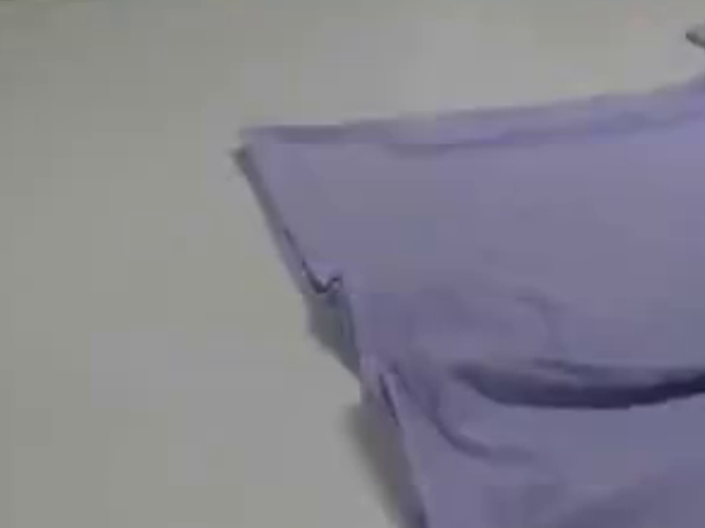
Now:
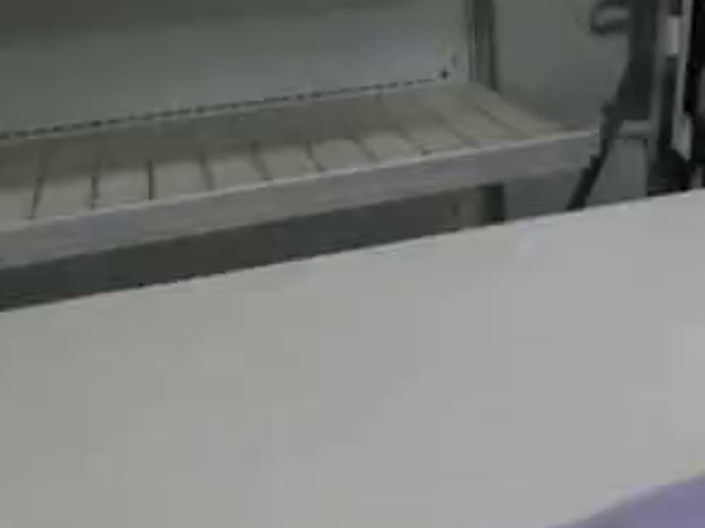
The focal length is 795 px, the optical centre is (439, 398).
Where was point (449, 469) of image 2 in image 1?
[281, 113]
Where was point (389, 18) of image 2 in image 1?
out of view
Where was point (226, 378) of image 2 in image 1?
[141, 56]
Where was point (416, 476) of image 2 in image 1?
[259, 115]
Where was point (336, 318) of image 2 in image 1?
[224, 25]
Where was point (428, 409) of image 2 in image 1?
[276, 82]
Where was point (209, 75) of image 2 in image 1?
out of view
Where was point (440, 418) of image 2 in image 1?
[282, 88]
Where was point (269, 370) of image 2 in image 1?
[172, 54]
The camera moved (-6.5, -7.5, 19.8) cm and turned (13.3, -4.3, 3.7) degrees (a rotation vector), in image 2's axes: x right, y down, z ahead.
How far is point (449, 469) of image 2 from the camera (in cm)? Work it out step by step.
Same point in image 1: (281, 113)
Lens distortion: small
With the camera's turn undone = (281, 113) rotated by (-13.3, 4.3, -3.7) degrees = (338, 319)
Parallax in y = 319 - 469 = -150 px
Pixels from centre = 319 - 398 = -79 px
Depth = (focal length * move down - pixels from centre * move ahead) / parallax = (795 * (-7.5) - (-79) * 19.8) / (-150) = (-5962.5 - (-1564.2)) / (-150) = -4398.3 / (-150) = 29.3 cm
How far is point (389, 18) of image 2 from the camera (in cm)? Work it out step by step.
Same point in image 1: out of view, so can't triangulate
Estimated depth ≈ 110.5 cm
